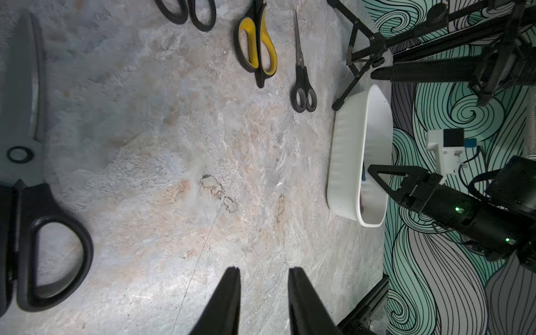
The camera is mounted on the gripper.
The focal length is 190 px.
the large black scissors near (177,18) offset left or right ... Left by 0.08 meters
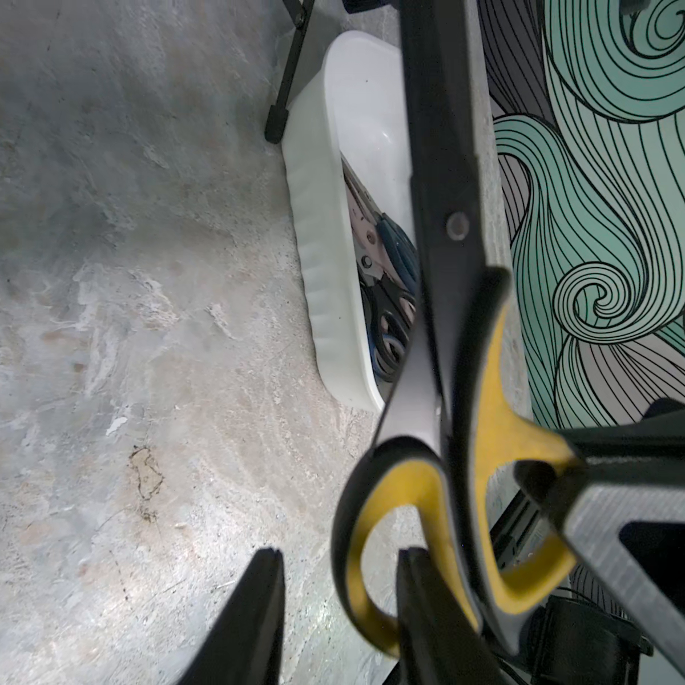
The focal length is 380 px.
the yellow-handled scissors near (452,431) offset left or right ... Right by 0.03 meters
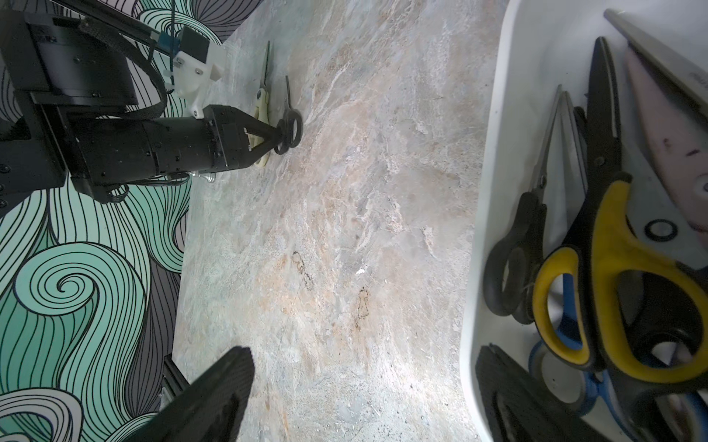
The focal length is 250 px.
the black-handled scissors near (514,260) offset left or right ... Right by 0.07 meters
